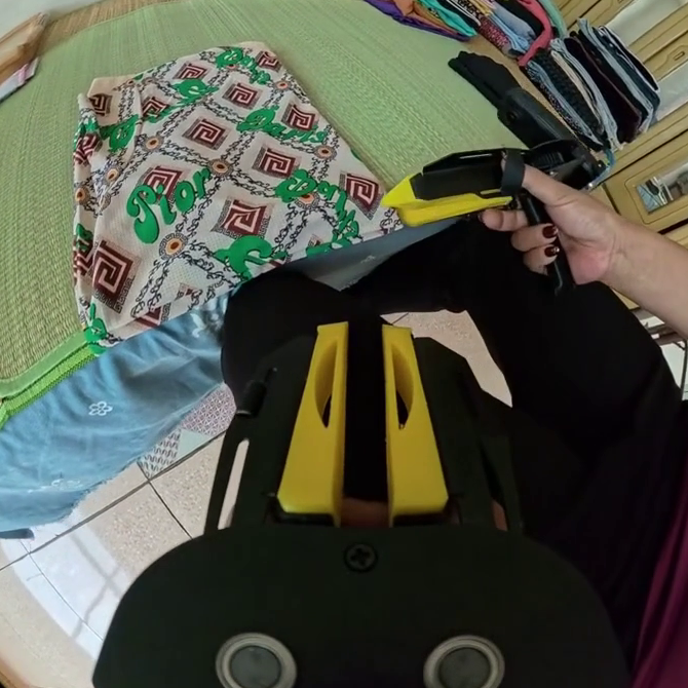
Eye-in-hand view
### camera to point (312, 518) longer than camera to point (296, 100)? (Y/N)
N

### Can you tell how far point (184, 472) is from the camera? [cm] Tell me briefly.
Close to 93.5 cm.

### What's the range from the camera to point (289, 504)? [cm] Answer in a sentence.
I'd say 6.3 cm.

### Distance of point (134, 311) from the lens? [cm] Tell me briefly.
Roughly 25.2 cm.

